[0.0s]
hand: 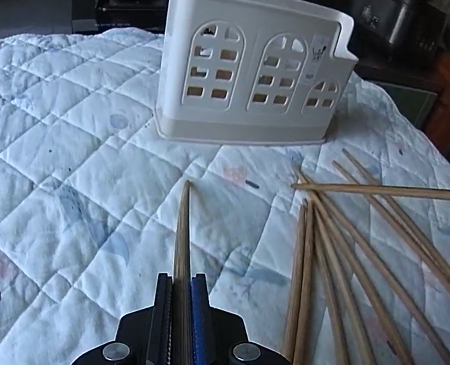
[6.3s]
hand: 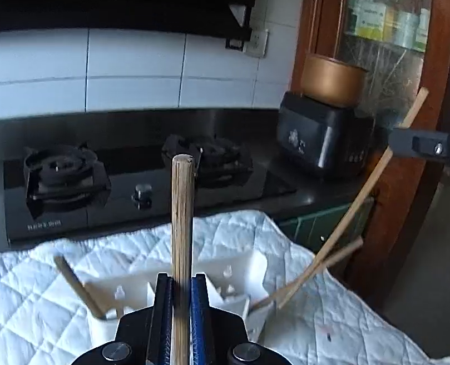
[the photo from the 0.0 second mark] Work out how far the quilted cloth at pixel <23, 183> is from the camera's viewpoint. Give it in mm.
approx. 242 mm
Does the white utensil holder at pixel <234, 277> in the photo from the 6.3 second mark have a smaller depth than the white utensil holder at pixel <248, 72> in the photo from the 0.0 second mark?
no
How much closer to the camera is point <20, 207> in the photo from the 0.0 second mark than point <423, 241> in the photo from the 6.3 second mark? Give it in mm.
2227 mm
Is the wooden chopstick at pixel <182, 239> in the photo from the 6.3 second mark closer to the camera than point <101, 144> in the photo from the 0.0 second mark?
yes
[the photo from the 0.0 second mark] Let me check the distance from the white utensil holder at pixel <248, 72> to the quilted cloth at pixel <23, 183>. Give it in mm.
approx. 212 mm
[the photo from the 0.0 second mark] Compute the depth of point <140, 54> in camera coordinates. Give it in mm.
approx. 455 mm
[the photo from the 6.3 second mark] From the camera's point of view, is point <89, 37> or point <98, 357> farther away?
point <89, 37>
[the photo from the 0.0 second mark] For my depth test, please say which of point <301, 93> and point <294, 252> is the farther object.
point <301, 93>
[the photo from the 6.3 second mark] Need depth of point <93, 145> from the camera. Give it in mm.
approx. 1027 mm
